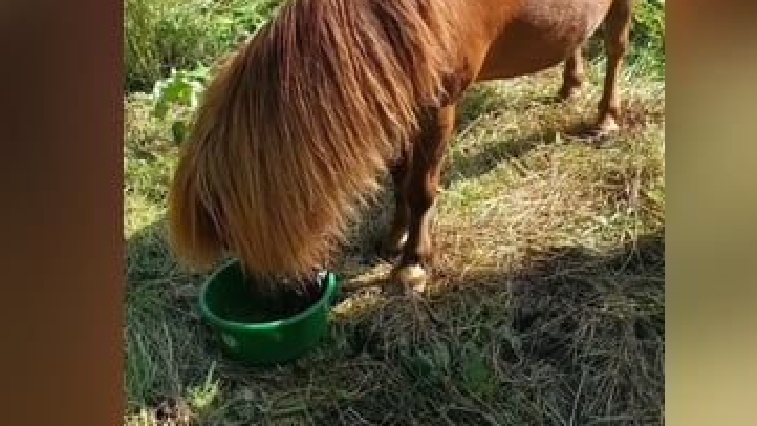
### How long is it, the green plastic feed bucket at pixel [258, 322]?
29 cm

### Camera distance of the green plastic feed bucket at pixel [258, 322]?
229 cm

